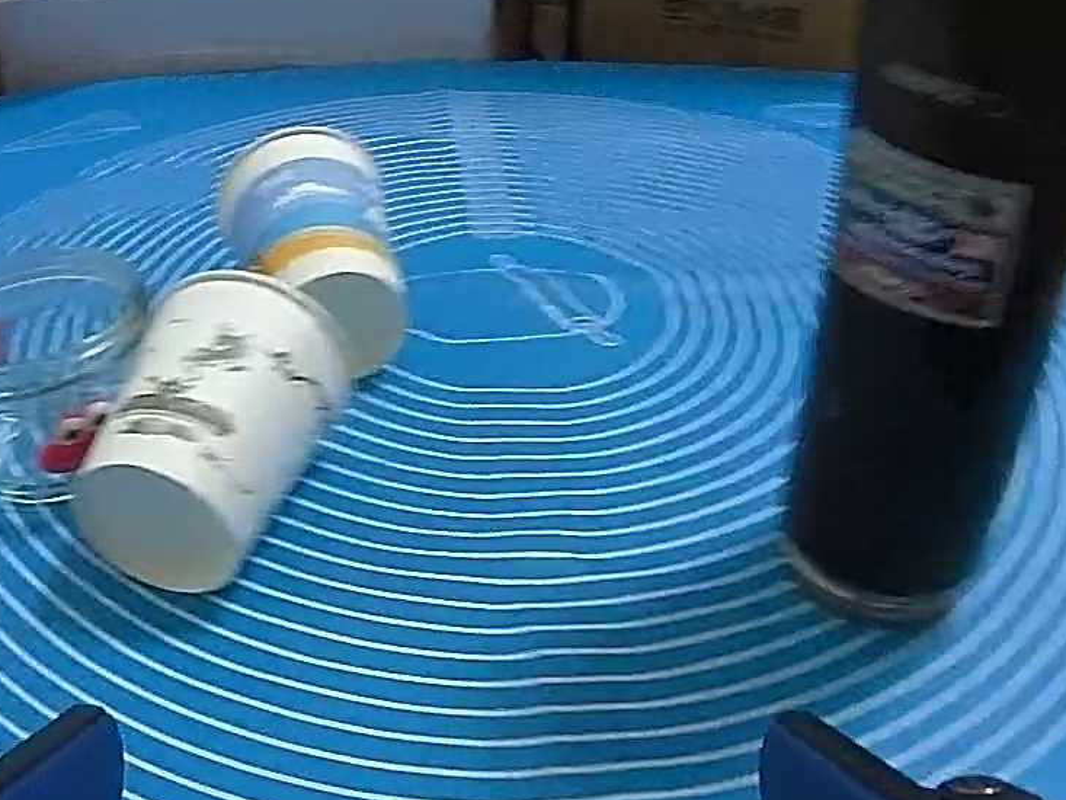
Q: The white patterned cup at pixel x=237, y=384 width?
A: 2.2 in
Q: Distance of the white patterned cup at pixel x=237, y=384 from the lens?
A: 11.9 in
Q: The white patterned cup at pixel x=237, y=384 length?
A: 3.9 in
